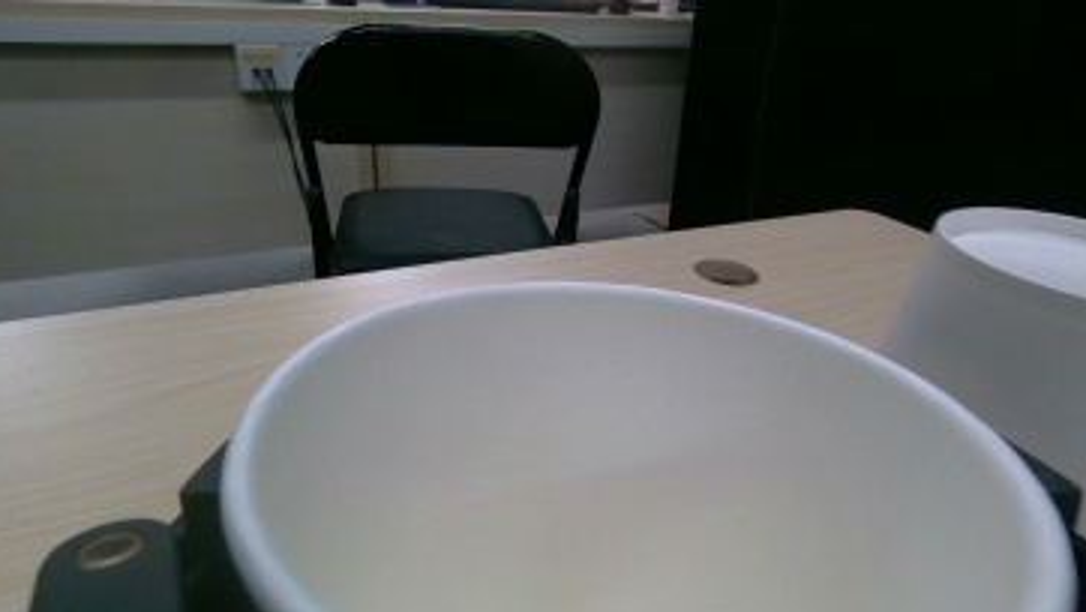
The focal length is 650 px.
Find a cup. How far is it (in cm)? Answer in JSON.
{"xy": [640, 496], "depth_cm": 10.7}
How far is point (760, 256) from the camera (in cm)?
52.6
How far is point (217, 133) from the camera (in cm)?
131.6
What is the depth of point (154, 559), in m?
0.061
